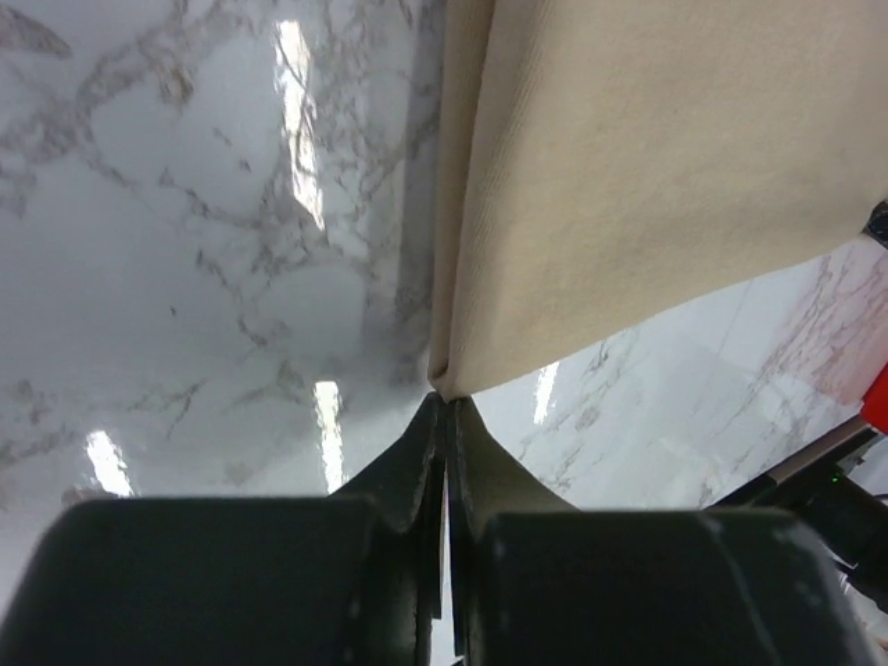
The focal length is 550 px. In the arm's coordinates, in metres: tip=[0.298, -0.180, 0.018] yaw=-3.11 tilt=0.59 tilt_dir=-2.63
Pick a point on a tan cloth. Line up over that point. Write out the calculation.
Tan cloth: at (648, 153)
Spot straight below the gripper: (430, 386)
Offset right in the image ~ 0.057 m
Offset up in the image ~ 0.060 m
Image right, in the arm's axes = (cos(yaw), sin(yaw)) = (cos(-3.11), sin(-3.11)) = (-1.000, -0.032)
Image up, in the arm's axes = (-sin(yaw), cos(yaw)) = (0.032, -1.000)
Move = offset right * image right + offset up * image up = 0.057 * (-1.000, -0.032) + 0.060 * (0.032, -1.000) = (-0.055, -0.062) m
Target = tip + move = (0.298, -0.180) + (-0.055, -0.062) = (0.243, -0.242) m
Distance to move = sqrt((-0.055)**2 + (-0.062)**2) = 0.083 m
Lined up already (within 0.02 m)? 0.083 >= 0.02, so no
